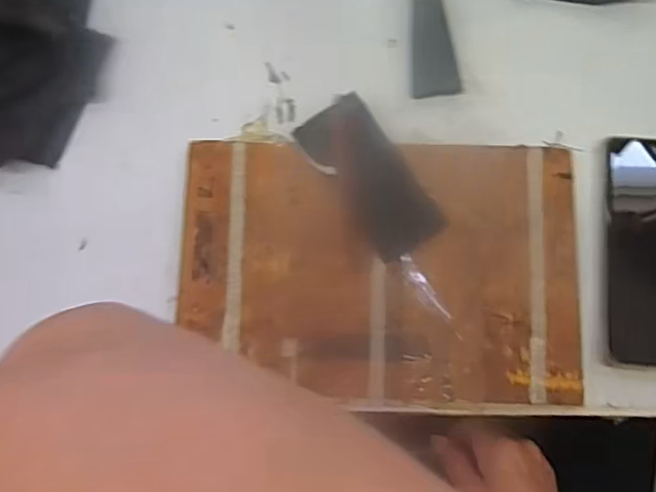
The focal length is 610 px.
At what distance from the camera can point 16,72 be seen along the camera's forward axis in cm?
45.3

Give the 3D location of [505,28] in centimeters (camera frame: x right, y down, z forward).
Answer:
(13.5, -16.5, 46.6)

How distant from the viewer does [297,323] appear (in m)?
0.418

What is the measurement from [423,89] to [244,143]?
140 millimetres

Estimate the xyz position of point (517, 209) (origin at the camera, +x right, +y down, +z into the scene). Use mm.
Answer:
(132, -25, 427)

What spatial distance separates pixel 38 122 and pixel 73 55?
2.30 inches

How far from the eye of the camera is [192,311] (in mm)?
422

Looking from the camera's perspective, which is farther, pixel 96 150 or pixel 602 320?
pixel 96 150

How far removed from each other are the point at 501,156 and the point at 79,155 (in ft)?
1.020

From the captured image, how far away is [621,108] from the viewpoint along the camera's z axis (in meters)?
0.447

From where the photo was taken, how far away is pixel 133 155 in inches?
17.96

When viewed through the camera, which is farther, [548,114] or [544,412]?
[548,114]

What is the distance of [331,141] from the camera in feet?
1.432

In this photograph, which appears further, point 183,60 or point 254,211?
point 183,60

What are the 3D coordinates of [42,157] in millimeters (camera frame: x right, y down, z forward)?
(-213, -66, 459)

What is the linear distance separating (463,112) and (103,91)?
275mm

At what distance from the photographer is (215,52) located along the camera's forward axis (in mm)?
481

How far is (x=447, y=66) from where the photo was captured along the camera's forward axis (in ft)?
1.510

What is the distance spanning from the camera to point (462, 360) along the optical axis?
1.346 feet

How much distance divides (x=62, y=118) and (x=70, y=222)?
0.080 m

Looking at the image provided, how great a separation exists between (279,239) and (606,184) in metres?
0.234
